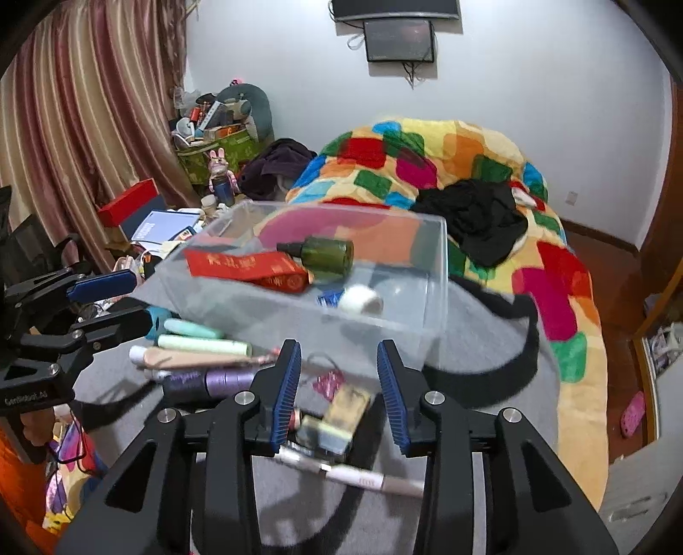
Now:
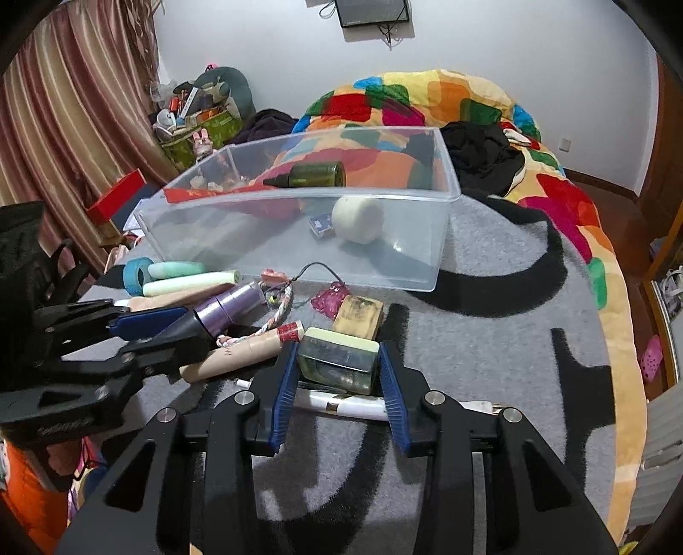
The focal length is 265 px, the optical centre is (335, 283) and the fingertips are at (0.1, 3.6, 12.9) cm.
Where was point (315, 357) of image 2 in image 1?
[308, 440]
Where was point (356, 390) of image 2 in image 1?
[342, 460]
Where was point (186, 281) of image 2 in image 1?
[201, 344]
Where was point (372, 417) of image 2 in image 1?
[352, 482]
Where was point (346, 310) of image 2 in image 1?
[340, 398]
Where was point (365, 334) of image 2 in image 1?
[352, 422]
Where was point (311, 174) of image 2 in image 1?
[322, 248]
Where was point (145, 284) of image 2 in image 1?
[160, 335]
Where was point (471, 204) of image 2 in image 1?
[463, 298]
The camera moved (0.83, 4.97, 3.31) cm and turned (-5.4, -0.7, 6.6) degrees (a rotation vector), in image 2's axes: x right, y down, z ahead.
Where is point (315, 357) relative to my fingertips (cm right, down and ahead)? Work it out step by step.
Same point in image 1: (308, 440)
Lens distortion: too large to triangulate
Estimated depth ~ 11.2 cm
Right of the camera = (x - centre x) * depth / focal length = (315 - 335) * 11.2 / 265 = -0.8 cm
Down from the camera = (y - centre y) * depth / focal length = (357 - 283) * 11.2 / 265 = 3.1 cm
Offset = (right, down, depth) - fingertips = (-0.8, 3.1, 11.2) - (0.1, 3.6, 12.9) = (-0.9, -0.5, -1.7) cm
Would the fingertips close on that exact spot? yes
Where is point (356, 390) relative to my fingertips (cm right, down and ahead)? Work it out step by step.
Same point in image 1: (342, 460)
Lens distortion: too large to triangulate
Estimated depth ~ 11.6 cm
Right of the camera ~ 1.0 cm
Down from the camera ~ 5.0 cm
Offset = (right, down, depth) - fingertips = (1.0, 5.0, 11.6) - (0.1, 3.6, 12.9) = (0.9, 1.4, -1.3) cm
Would the fingertips close on that exact spot? yes
